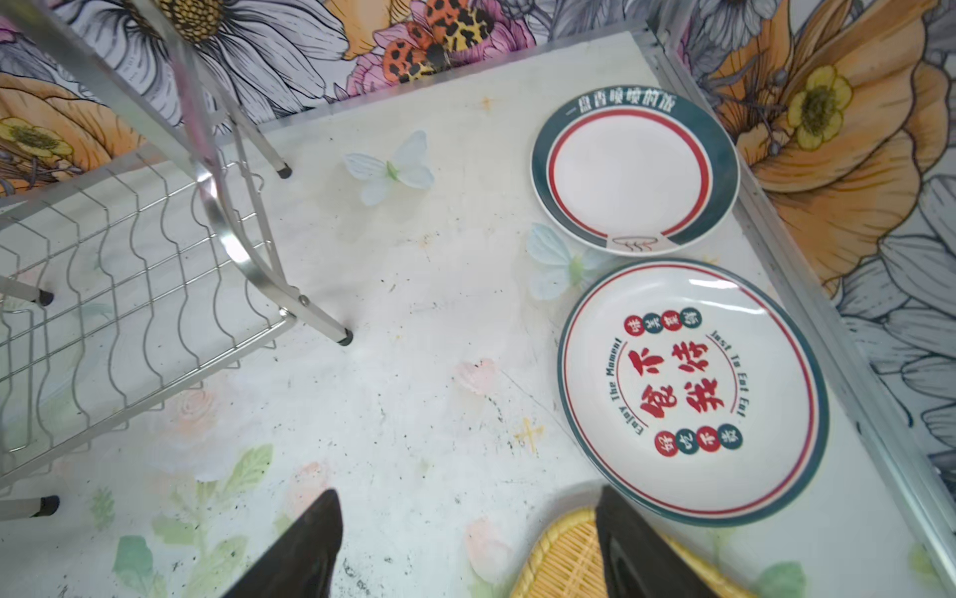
Input: To slide the teal-rimmed plate seen at <636, 170> to the nearest side edge of the photo, which way should it move, right or left?
Output: Right.
Input: Where should a highlight box go to cover the teal-rimmed plate seen at <636, 170>, left or right?
Output: Right.
